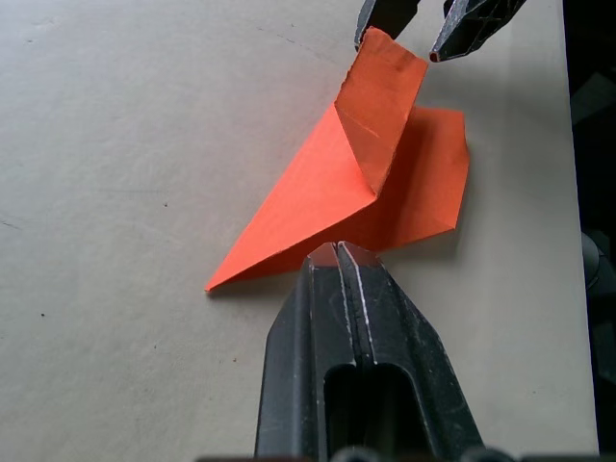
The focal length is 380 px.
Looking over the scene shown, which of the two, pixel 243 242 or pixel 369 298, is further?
pixel 243 242

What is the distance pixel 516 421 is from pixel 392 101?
12.6cm

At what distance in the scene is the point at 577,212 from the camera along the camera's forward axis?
0.671 feet

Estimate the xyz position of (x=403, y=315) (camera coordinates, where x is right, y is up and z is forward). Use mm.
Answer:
(17, -15, 67)

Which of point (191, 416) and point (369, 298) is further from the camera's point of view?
point (191, 416)

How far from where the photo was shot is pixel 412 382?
0.06 m

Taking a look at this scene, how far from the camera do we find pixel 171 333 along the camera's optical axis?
0.372ft

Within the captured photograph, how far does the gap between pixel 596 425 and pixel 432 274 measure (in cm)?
8.5

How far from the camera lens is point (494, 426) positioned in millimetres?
132

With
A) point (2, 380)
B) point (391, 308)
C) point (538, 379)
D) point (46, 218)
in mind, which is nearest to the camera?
point (391, 308)

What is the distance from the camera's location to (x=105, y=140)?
14.2 centimetres

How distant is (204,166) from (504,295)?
0.443 ft

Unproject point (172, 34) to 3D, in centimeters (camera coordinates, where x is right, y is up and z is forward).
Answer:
(-6.5, 9.4, 18.1)

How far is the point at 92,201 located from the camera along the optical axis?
12.9cm

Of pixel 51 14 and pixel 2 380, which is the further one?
pixel 51 14

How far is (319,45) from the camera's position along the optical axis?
8.23 inches

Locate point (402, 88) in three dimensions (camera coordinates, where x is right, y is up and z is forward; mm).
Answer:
(37, 56, 149)

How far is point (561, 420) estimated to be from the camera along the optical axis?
141mm

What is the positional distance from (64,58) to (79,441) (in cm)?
14.5

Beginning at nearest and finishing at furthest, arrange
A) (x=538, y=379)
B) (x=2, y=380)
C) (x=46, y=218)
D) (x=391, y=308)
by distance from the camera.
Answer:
(x=391, y=308) → (x=2, y=380) → (x=46, y=218) → (x=538, y=379)

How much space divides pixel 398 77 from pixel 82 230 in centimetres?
12.8

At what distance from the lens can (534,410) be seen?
140 millimetres

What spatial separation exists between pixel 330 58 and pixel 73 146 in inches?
5.34
